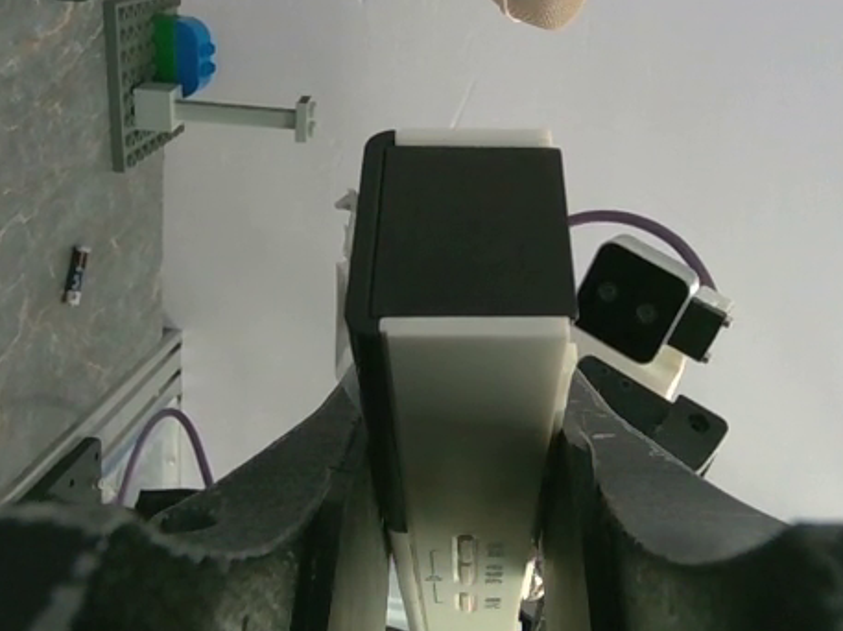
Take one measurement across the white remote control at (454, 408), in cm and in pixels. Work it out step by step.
True span ≈ 2.2 cm
Edge pixels: (364, 408), (563, 408)
Apparent span = 563 - 364 = 199 px
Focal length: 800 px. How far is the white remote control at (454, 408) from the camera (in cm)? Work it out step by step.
Distance from the camera = focal length * true span / apparent span = 800 * 2.2 / 199 = 8.8 cm
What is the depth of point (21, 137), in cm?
48.1
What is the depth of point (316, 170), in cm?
76.9
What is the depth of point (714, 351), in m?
0.831
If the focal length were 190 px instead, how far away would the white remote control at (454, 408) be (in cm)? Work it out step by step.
Distance from the camera = focal length * true span / apparent span = 190 * 2.2 / 199 = 2.1 cm
